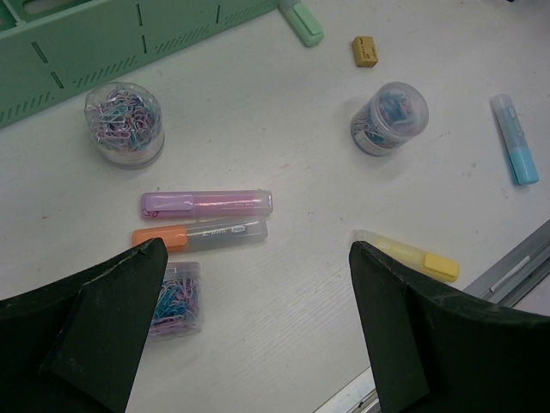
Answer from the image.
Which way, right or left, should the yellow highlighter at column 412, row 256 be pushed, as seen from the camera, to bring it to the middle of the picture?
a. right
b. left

b

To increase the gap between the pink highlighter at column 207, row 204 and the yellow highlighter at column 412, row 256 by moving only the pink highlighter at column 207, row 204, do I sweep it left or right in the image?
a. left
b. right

a

